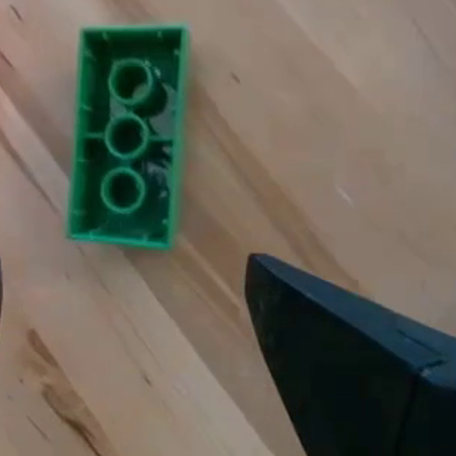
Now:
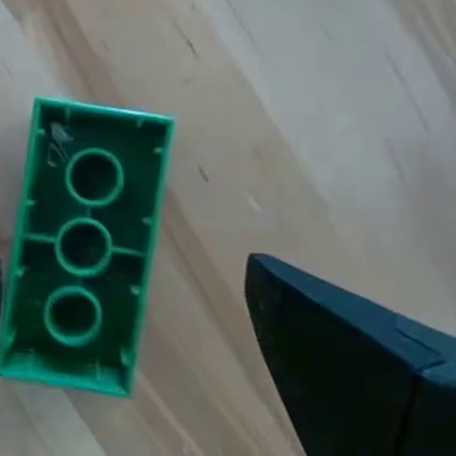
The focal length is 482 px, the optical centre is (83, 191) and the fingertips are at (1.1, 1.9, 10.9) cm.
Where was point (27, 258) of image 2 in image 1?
[88, 152]
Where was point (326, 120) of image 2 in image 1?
[348, 12]
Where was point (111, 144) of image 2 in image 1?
[141, 54]
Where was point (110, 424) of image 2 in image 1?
[158, 273]
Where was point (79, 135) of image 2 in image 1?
[117, 52]
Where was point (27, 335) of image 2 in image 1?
[91, 210]
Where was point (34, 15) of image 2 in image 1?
out of view
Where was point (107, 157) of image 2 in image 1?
[139, 64]
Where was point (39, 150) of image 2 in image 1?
[88, 68]
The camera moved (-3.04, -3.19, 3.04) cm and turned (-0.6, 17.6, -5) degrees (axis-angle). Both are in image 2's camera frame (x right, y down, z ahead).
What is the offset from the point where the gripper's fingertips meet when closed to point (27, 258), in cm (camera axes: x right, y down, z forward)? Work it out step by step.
Same point in image 1: (88, 152)
Lens distortion: small
With the camera's turn undone = (88, 152) rotated by (0.6, -17.6, 5) degrees = (-60, 139)
Shift in y = 139 - 258 = -119 px
Pixels from centre = 139 - 191 = -52 px
Depth = (focal length × move down - pixels from centre × move ahead) / shift = (482 × (-3.19) - (-52) × 3.04) / (-119) = (-1537.58 - (-158.08)) / (-119) = -1379.5 / (-119) = 11.6 cm
Right of the camera = (x - centre x) × depth / focal length = (27 - 83) × 11.6 / 482 = -1.3 cm
Down from the camera = (y - centre y) × depth / focal length = (258 - 191) × 11.6 / 482 = 1.6 cm
From the fingertips = (right, down, depth) - fingertips = (-1.3, 1.6, 11.6) - (1.1, 1.9, 10.9) = (-2.4, -0.3, 0.7) cm
Between the fingers? maybe
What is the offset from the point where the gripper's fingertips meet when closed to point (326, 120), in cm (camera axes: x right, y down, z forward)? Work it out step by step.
Same point in image 1: (348, 12)
Lens distortion: small
With the camera's turn undone = (348, 12) rotated by (0.6, -17.6, 5) degrees = (192, 42)
Shift in x = 192 - 326 = -134 px
Pixels from centre = 192 - 83 = 109 px
Depth = (focal length × move right - pixels from centre × move ahead) / shift = (482 × (-3.04) - 109 × 3.04) / (-134) = (-1465.28 - 331.36) / (-134) = -1796.64 / (-134) = 13.4 cm
Right of the camera = (x - centre x) × depth / focal length = (326 - 83) × 13.4 / 482 = 6.8 cm
Down from the camera = (y - centre y) × depth / focal length = (120 - 191) × 13.4 / 482 = -2.0 cm
From the fingertips = (right, down, depth) - fingertips = (6.8, -2.0, 13.4) - (1.1, 1.9, 10.9) = (5.7, -3.9, 2.5) cm
Between the fingers? no
